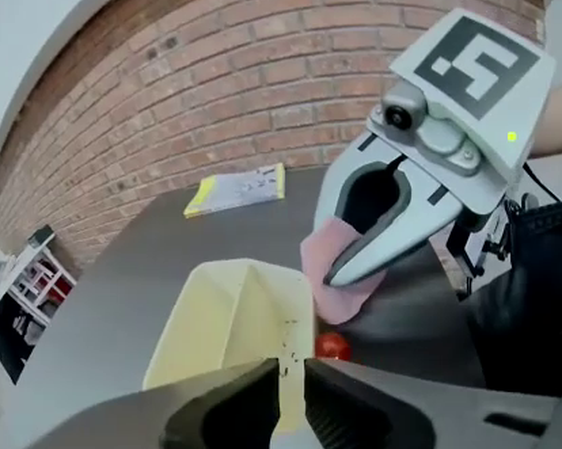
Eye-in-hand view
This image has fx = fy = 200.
Q: Please determine whether the surface at (397,223) is closer to the camera than the surface at (318,419).
A) No B) Yes
A: A)
Q: Is the camera closer to the surface at (407,274) than to the surface at (323,246)?
A) Yes B) No
A: B)
Q: I want to know how far the surface at (413,96) is from the surface at (323,246).
A) 10.9 centimeters B) 7.3 centimeters C) 16.2 centimeters D) 24.3 centimeters
A: A)
Q: How far would I have to move to get from the surface at (264,96) to the surface at (407,274) in a straight line?
A) 31.7 centimeters B) 56.6 centimeters
A: B)
Q: Depth of the surface at (264,96) from the viewer?
A) 32.1 centimeters B) 54.5 centimeters
A: B)
Q: Which is nearer to the camera, would you say: the surface at (223,120) or the surface at (413,96)?
A) the surface at (413,96) B) the surface at (223,120)
A: A)
Q: Find the distance between the surface at (223,120) and the surface at (397,223).
A) 110.0 centimeters B) 62.6 centimeters
A: B)
